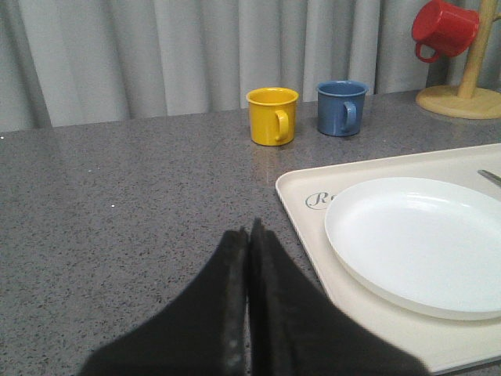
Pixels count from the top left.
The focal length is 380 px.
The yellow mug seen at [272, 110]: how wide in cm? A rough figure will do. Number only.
7
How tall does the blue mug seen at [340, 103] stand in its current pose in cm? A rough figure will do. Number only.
7
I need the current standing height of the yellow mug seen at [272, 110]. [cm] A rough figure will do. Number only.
7
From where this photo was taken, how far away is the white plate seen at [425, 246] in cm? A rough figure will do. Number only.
36
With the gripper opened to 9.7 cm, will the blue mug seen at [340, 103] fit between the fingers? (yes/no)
yes
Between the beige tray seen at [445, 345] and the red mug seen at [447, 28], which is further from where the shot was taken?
red mug
